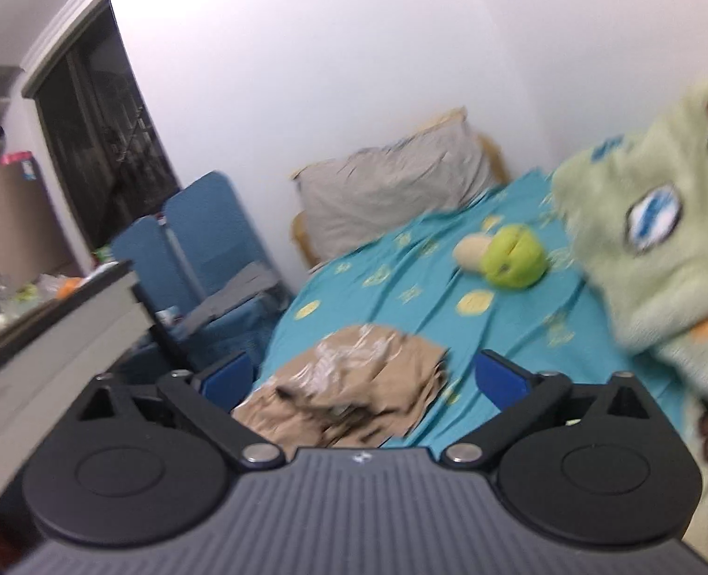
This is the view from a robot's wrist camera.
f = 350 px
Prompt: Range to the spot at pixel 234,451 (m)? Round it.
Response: About 0.06m.

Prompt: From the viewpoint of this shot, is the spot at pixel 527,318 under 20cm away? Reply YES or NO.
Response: NO

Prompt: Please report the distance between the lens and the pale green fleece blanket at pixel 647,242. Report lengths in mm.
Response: The pale green fleece blanket at pixel 647,242 sits about 243mm away.

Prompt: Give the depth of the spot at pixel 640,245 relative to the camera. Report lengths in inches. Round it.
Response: The camera is 10in from the spot at pixel 640,245.

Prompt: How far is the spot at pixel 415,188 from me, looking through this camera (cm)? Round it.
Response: 110cm.

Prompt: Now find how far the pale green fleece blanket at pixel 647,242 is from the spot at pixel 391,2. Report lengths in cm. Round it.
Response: It's about 133cm.

